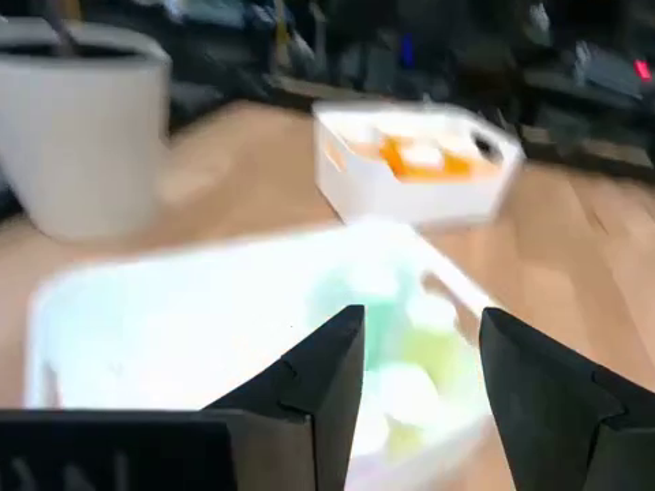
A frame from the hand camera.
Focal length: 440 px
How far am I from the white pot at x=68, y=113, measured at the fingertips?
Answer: 0.304m
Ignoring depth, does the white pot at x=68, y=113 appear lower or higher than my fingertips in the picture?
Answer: higher
